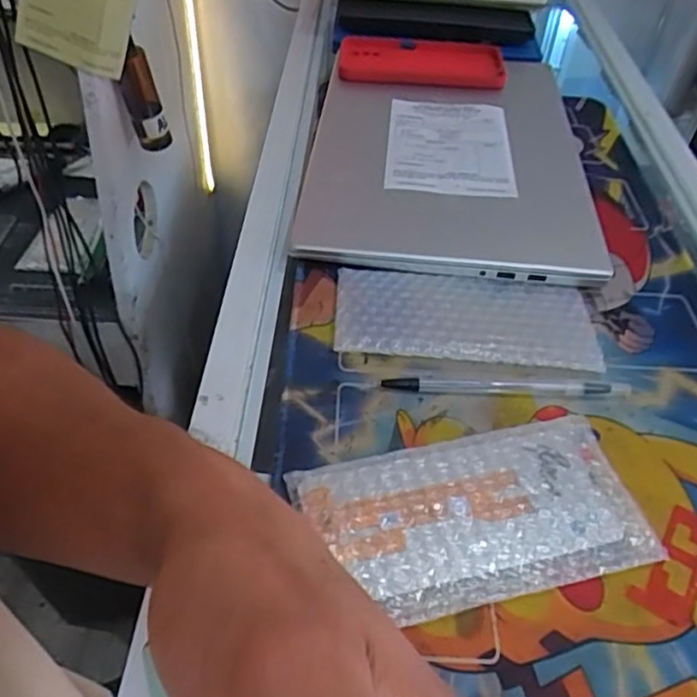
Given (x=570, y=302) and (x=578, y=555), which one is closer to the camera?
(x=578, y=555)

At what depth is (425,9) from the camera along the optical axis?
68.8 centimetres

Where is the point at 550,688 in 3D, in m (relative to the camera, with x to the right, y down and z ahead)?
(0.087, 0.146, 0.279)

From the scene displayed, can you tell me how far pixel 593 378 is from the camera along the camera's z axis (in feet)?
1.29

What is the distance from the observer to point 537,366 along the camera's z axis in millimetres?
396

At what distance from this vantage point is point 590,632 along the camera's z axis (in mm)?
295

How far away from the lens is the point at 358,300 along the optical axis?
423mm

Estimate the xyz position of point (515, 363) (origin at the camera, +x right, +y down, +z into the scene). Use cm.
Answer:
(10.2, 0.9, 39.7)

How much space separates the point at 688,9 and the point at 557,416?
0.74 metres

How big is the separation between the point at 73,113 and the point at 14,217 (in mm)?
217

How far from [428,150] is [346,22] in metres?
0.26

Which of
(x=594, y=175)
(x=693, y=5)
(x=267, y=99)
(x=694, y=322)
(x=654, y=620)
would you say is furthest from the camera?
(x=267, y=99)

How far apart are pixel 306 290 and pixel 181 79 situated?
25.26 inches

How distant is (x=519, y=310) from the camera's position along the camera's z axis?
43.1cm

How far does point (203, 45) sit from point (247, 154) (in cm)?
19.1

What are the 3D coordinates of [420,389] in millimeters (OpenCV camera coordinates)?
(43, 24, 386)

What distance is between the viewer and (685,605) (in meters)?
0.30

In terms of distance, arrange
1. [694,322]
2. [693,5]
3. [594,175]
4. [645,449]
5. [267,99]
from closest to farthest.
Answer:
[645,449] < [694,322] < [594,175] < [693,5] < [267,99]

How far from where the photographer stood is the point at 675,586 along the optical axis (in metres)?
0.31

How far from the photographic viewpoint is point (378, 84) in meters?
0.62

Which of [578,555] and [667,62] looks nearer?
[578,555]

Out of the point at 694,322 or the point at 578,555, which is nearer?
the point at 578,555

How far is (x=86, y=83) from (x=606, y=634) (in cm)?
64.3
